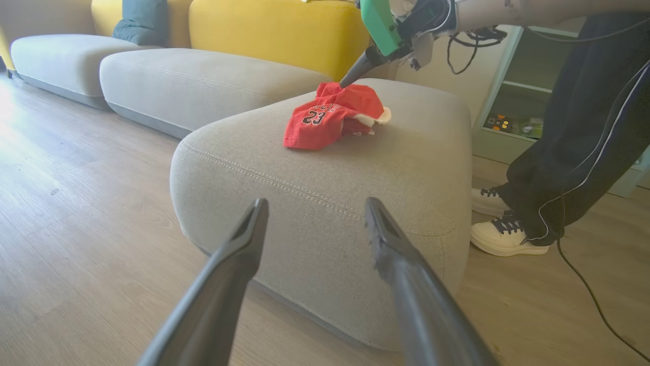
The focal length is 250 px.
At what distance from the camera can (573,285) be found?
71.3 cm

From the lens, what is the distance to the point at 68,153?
3.316 ft

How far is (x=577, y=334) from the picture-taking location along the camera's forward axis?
0.581m

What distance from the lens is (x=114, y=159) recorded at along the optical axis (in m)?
1.008

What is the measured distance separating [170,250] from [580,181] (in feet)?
3.537

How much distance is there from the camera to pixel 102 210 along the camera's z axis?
2.504ft

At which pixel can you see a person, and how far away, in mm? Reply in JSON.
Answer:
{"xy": [584, 127], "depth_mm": 561}

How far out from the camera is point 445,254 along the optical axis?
33.0 cm

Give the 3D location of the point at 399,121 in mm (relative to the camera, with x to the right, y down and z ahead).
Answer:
(184, -131, 599)

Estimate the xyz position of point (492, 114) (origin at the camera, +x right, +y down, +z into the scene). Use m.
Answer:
(0.999, -0.364, 1.452)

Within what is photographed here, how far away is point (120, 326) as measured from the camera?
0.490 metres

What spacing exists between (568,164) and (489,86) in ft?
3.283

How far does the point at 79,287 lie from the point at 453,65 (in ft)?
6.084

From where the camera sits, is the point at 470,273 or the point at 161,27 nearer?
the point at 470,273

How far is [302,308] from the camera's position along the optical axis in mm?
489

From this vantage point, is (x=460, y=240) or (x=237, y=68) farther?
(x=237, y=68)

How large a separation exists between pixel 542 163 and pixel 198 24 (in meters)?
1.814

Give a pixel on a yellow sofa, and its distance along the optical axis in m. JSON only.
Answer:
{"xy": [279, 35], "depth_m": 1.297}

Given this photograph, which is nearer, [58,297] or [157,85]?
[58,297]
